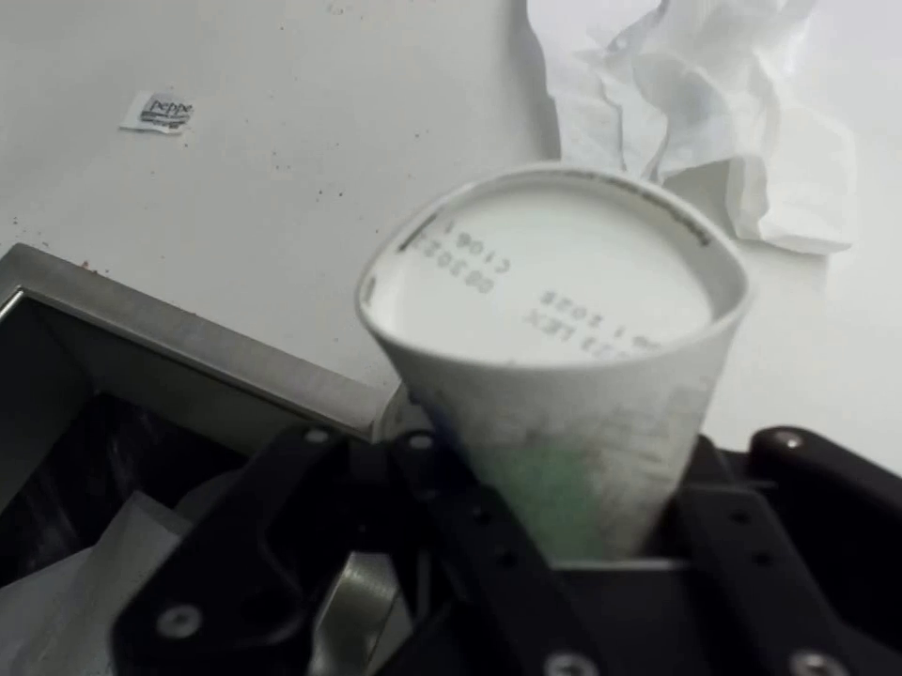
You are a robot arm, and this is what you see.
(1) When you look at this photo, can you tell me which of the two, the paper cup or the tissue @ (673, 97), is positioned farther away from the camera that took it? Tell me briefly.
Solution: The tissue is farther.
(2) Determine whether the paper cup is narrower than 0.1 m. Reply YES or NO.
Solution: YES
